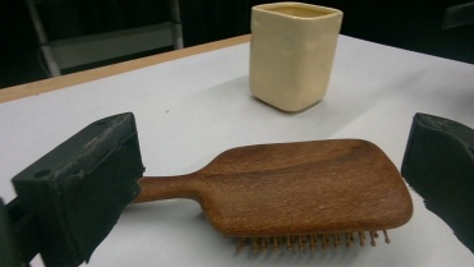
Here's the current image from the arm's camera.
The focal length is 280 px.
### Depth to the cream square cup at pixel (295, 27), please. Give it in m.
0.28

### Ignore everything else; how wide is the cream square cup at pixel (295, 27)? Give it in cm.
10

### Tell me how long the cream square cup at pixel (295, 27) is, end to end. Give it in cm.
14

